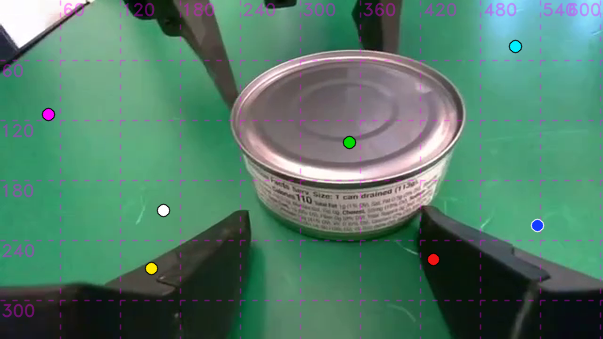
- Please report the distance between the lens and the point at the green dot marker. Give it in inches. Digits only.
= 3.8
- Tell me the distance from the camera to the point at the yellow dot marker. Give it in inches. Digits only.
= 2.5
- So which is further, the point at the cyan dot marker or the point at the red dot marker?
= point at the cyan dot marker
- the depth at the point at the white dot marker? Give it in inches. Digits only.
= 5.0
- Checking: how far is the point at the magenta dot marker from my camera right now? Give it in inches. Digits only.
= 7.5
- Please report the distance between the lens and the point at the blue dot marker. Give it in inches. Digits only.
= 4.1
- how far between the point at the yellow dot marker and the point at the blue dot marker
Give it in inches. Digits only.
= 4.7
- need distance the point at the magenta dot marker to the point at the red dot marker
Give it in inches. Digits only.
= 9.1
